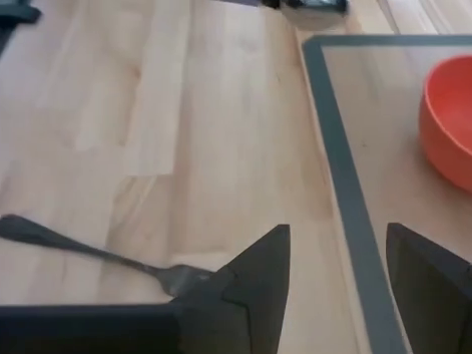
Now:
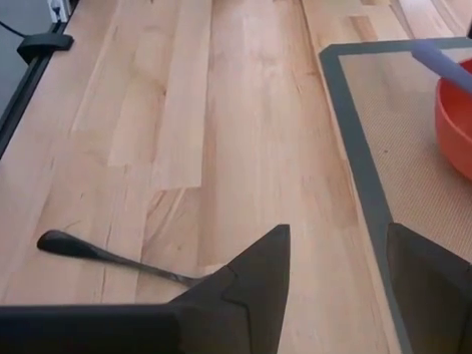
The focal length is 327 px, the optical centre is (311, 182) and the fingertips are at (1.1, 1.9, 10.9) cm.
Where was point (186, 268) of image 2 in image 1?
[154, 257]
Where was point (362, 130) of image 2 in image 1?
[341, 123]
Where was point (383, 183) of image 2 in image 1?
[360, 177]
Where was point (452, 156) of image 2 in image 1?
[430, 154]
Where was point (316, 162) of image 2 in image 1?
[293, 154]
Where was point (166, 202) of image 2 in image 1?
[136, 189]
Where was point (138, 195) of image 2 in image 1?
[106, 180]
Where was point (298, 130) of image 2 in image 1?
[276, 120]
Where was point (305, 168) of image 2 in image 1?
[281, 160]
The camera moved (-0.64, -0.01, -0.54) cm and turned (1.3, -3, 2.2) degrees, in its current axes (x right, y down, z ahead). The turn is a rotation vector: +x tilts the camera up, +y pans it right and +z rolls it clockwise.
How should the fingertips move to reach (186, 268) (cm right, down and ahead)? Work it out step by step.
Match in image 1: (154, 257)
Lens distortion: small
With the camera's turn undone = (154, 257) rotated by (-1.3, 3, -2.2) degrees = (177, 269)
Parallax in x = 177 − 186 = -9 px, too small to triangulate
Depth by eye ≈ 26.2 cm
Right of the camera = (x − centre x) × depth / focal length = (186 − 311) × 26.2 / 327 = -10.0 cm
Down from the camera = (y − centre y) × depth / focal length = (268 − 182) × 26.2 / 327 = 6.9 cm
Offset = (right, down, depth) − fingertips = (-10.0, 6.9, 26.2) − (1.1, 1.9, 10.9) = (-11.1, 5.0, 15.3) cm
Between the fingers? no
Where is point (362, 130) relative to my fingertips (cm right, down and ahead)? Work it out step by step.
Match in image 1: (341, 123)
Lens distortion: small
With the camera's turn undone = (341, 123) rotated by (-1.3, 3, -2.2) degrees = (356, 129)
Parallax in x = 356 − 362 = -6 px, too small to triangulate
Depth by eye ≈ 35.3 cm
Right of the camera = (x − centre x) × depth / focal length = (362 − 311) × 35.3 / 327 = 5.5 cm
Down from the camera = (y − centre y) × depth / focal length = (130 − 182) × 35.3 / 327 = -5.6 cm
Offset = (right, down, depth) − fingertips = (5.5, -5.6, 35.3) − (1.1, 1.9, 10.9) = (4.4, -7.5, 24.4) cm
Between the fingers? no
